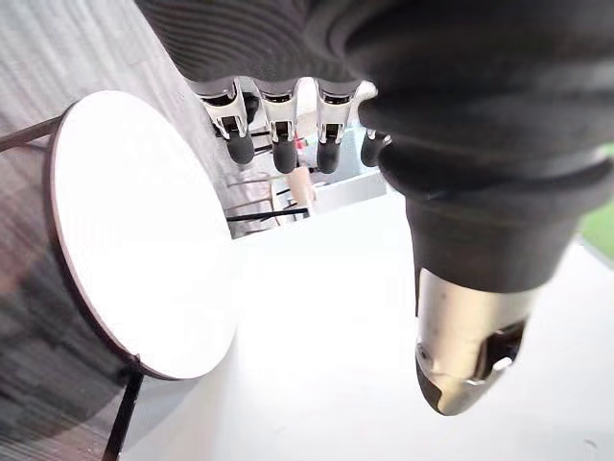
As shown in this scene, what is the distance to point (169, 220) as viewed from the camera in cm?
52.1

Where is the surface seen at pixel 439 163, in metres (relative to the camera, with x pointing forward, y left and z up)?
(0.061, -0.026, 0.016)

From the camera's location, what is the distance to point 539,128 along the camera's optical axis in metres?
0.05

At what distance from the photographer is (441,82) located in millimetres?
50

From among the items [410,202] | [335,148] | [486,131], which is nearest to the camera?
[486,131]

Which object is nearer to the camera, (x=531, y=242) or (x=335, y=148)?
(x=531, y=242)

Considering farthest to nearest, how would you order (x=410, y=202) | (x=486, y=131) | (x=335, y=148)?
1. (x=335, y=148)
2. (x=410, y=202)
3. (x=486, y=131)

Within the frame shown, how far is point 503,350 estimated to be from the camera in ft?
0.26

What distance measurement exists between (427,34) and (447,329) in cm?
7.1

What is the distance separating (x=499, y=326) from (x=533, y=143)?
4.8 centimetres

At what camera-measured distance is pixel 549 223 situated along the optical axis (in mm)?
57

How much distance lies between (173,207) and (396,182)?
21.69 inches

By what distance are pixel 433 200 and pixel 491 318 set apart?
0.121ft

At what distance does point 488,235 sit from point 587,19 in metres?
0.04

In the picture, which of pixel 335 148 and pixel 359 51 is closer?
pixel 359 51

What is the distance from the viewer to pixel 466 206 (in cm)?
5.8

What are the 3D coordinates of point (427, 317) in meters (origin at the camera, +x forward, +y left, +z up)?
(0.087, -0.033, -0.023)

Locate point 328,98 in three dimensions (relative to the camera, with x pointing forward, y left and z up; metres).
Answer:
(0.140, -0.006, 0.068)

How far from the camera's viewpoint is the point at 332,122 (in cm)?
15.9

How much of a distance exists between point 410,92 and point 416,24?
0.036 feet

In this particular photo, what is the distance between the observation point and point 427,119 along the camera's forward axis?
54mm

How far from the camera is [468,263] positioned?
6.7 cm
